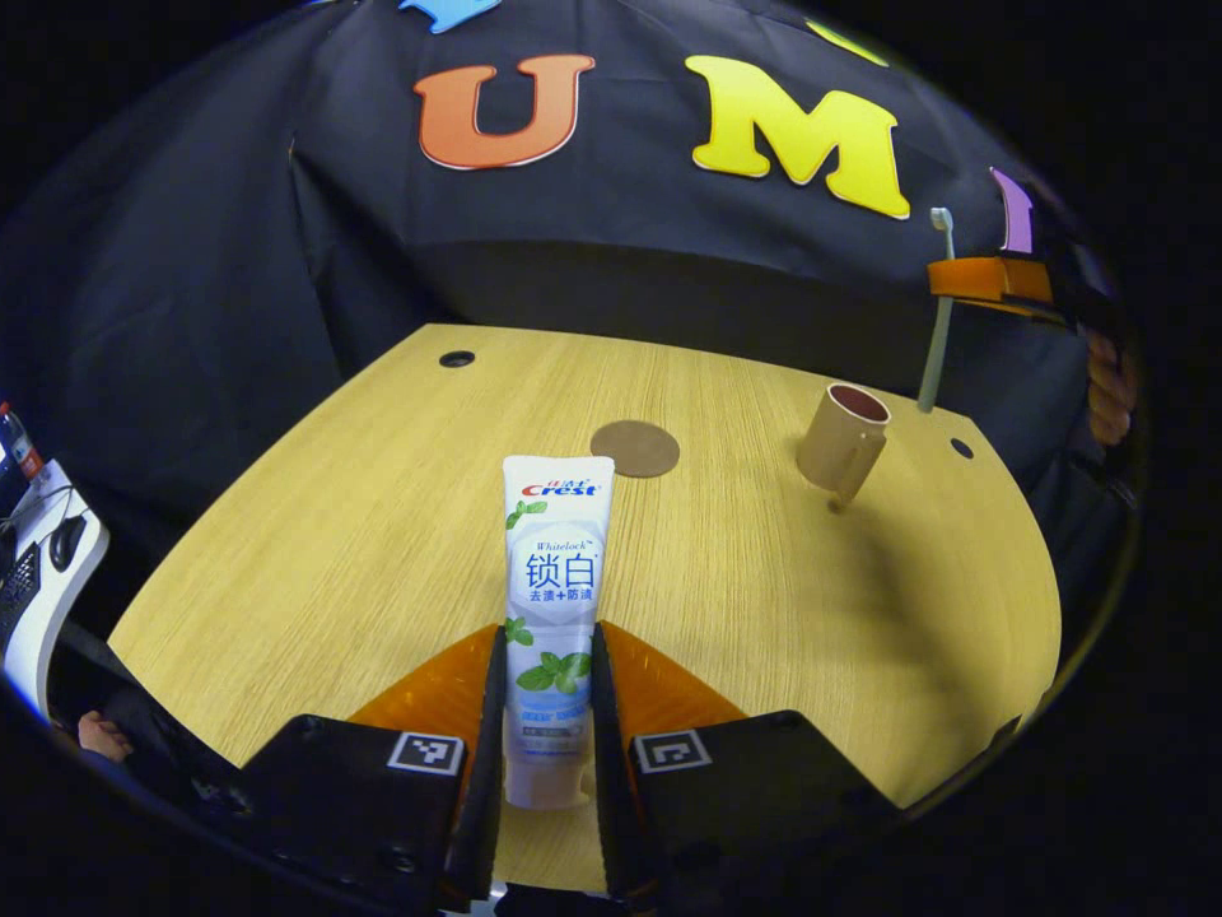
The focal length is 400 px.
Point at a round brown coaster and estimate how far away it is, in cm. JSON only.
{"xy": [635, 448], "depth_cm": 40.7}
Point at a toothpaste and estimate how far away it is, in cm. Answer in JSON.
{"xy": [556, 575], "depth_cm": 13.2}
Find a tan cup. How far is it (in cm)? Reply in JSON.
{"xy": [843, 440], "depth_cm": 31.9}
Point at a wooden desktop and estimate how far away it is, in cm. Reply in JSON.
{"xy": [353, 535], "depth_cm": 31.9}
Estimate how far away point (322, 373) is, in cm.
79.9
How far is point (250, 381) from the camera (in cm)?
70.1
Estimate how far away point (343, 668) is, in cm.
22.3
